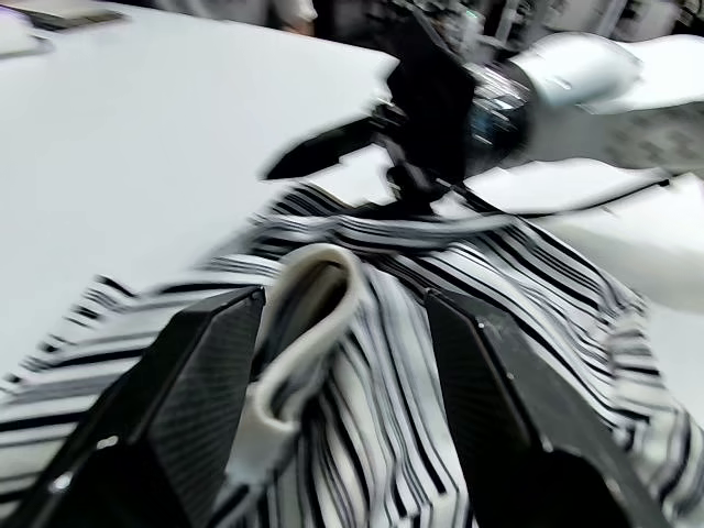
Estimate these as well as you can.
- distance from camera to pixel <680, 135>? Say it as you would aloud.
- two hundred sixteen millimetres
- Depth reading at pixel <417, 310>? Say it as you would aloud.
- one hundred ninety-two millimetres
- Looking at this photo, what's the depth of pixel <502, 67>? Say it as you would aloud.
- two hundred twenty-five millimetres
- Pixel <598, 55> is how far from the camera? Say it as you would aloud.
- two hundred sixteen millimetres
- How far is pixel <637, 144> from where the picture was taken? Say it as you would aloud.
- two hundred twenty-six millimetres
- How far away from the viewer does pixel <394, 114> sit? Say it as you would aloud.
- two hundred twenty-three millimetres
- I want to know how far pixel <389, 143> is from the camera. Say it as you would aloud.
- two hundred thirty-three millimetres
